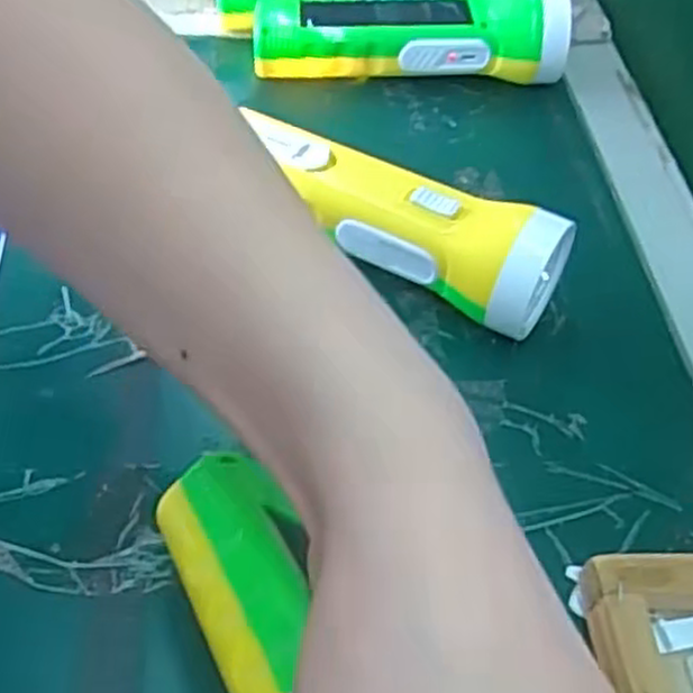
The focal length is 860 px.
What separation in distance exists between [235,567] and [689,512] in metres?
0.191

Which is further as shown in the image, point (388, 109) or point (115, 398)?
point (388, 109)

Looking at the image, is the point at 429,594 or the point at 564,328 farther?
the point at 564,328

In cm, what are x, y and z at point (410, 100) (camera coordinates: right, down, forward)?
(3.5, -13.5, 47.0)

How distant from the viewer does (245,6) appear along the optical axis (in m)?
0.473

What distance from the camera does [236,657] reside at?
207 millimetres

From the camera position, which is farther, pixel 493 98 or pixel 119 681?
pixel 493 98

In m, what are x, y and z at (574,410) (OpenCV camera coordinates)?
(0.092, 0.026, 0.355)

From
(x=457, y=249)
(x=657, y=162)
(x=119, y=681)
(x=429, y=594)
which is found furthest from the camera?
(x=657, y=162)

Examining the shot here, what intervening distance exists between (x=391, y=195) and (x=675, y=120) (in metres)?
0.463

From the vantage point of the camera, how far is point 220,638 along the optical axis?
21.3cm

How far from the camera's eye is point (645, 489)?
0.335 metres

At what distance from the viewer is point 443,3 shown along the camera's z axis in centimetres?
47.3

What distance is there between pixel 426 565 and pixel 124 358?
8.45 inches

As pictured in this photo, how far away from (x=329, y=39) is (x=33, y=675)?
1.091 feet

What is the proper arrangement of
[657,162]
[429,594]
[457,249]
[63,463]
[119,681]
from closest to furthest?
[429,594], [119,681], [63,463], [457,249], [657,162]

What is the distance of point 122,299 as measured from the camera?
0.221 m

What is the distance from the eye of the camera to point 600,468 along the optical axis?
338 millimetres

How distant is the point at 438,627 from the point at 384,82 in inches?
14.52

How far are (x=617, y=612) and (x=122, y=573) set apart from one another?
0.162 m

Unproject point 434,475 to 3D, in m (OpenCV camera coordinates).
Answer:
(0.016, 0.024, 0.165)

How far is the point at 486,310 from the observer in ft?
1.159

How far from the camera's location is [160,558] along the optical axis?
296mm
